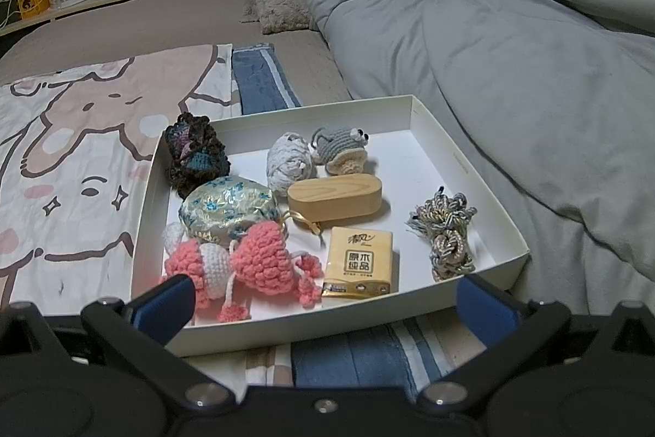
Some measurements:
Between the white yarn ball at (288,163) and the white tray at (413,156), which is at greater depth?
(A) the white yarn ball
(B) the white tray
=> B
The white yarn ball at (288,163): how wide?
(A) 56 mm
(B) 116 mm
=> A
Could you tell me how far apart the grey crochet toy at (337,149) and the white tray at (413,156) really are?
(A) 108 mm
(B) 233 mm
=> A
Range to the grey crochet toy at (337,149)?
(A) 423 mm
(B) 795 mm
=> A
